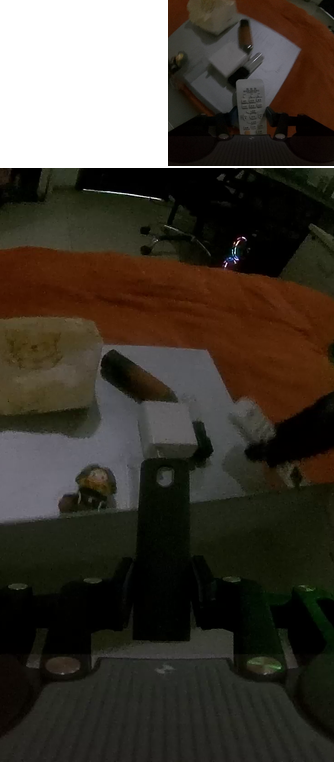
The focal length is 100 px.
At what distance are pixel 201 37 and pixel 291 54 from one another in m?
0.247

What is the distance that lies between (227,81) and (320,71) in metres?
0.285

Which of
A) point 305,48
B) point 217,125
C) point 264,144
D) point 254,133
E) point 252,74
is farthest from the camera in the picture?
point 305,48

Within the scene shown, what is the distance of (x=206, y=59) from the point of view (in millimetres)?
202

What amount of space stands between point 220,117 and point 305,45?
13.24 inches

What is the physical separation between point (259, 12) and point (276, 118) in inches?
15.27

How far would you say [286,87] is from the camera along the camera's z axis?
231 mm

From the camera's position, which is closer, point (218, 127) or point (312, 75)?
point (218, 127)

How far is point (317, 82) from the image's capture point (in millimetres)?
242

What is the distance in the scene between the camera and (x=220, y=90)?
0.606ft

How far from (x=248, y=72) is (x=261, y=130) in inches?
4.29

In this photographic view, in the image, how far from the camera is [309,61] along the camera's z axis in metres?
0.260

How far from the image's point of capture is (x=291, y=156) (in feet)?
0.116

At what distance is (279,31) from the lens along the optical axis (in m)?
0.284

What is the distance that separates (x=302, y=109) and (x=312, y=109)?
3.7cm

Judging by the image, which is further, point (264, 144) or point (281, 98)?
point (281, 98)

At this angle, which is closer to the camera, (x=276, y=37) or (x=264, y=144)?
(x=264, y=144)

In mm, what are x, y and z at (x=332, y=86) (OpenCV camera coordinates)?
(282, 7, 243)

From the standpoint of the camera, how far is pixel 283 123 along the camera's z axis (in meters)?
0.076

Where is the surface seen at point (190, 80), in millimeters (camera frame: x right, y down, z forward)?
(-139, -8, 187)

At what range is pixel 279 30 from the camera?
28.6 centimetres

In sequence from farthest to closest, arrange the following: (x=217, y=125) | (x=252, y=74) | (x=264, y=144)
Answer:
(x=252, y=74) → (x=217, y=125) → (x=264, y=144)

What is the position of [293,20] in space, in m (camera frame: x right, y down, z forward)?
(0.174, -0.268, 0.312)
